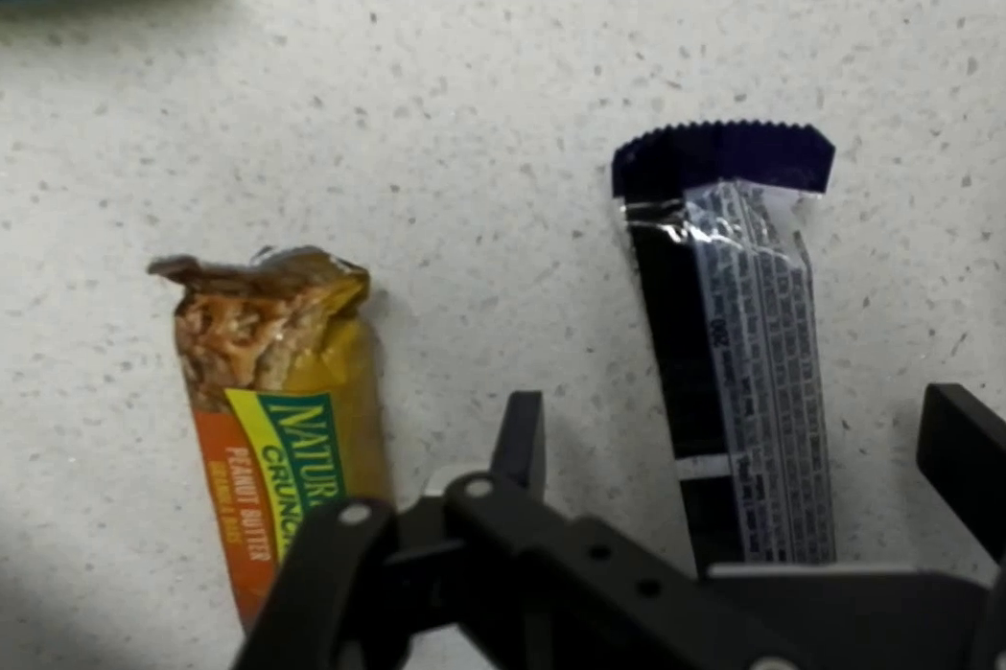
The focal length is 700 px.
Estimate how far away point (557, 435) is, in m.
0.188
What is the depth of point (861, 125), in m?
0.156
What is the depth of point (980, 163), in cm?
15.8
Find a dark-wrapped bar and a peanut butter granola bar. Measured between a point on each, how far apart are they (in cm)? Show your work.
Dark-wrapped bar: at (748, 384), depth ≈ 16.3 cm
Peanut butter granola bar: at (278, 431), depth ≈ 16.8 cm
Gap in the image plane ≈ 11.2 cm
Depth gap = 16.8 - 16.3 = 0.5 cm
Distance = √(gap in the image plane² + depth gap²) = √(11.2² + 0.5²) = 11.2 cm
